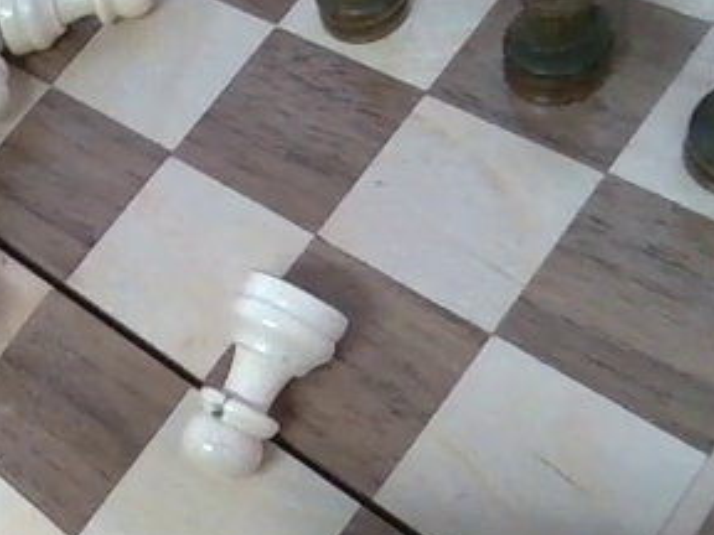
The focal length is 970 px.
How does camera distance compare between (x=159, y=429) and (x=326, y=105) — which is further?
(x=326, y=105)

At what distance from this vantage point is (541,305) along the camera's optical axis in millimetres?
140

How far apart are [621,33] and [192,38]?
0.231 ft

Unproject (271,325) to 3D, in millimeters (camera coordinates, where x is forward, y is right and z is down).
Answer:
(134, -12, 8)

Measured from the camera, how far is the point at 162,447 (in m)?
0.138

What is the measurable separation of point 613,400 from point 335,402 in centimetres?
3.6

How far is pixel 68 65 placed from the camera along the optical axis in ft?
0.571

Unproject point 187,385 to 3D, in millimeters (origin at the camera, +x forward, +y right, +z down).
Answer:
(142, -25, 17)

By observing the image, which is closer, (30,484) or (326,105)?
(30,484)

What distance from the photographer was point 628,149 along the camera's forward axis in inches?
5.87

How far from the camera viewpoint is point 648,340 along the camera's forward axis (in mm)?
136

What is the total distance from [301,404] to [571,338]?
38mm

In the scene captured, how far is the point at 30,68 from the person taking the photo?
0.575 feet

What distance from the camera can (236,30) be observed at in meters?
0.171

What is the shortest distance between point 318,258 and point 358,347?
16 millimetres

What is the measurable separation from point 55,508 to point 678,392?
0.087 metres

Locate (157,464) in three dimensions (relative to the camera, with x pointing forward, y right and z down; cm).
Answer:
(13.7, -2.9, 2.9)

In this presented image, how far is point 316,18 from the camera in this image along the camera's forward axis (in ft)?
0.556

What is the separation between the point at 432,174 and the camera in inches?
5.99

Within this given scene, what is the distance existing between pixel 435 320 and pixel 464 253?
0.011 meters
